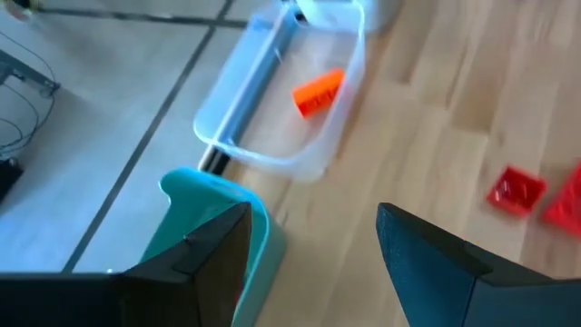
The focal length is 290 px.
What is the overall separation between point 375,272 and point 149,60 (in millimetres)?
2144

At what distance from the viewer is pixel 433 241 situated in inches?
2.95

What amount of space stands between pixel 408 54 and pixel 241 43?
20.3 centimetres

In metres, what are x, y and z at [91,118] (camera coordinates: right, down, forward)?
(-1.338, -0.319, 1.936)

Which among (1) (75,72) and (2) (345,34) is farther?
(1) (75,72)

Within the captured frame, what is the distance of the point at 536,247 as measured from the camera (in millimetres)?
239

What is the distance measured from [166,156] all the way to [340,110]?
1431mm

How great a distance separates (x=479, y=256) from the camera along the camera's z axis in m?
0.07

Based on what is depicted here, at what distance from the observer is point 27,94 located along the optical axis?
7.437 feet

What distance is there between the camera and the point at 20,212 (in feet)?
5.97

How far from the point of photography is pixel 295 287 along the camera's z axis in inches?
11.56

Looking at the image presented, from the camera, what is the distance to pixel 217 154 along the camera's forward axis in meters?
0.38

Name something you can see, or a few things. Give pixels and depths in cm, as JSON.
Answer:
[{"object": "orange brick", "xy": [318, 94], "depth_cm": 33.8}]

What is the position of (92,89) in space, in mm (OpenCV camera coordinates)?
(-1428, -549, 2075)

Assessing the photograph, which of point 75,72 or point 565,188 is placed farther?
point 75,72

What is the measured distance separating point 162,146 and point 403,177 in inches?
60.43

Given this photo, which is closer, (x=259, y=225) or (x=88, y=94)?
(x=259, y=225)

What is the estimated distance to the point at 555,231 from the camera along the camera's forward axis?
9.44 inches
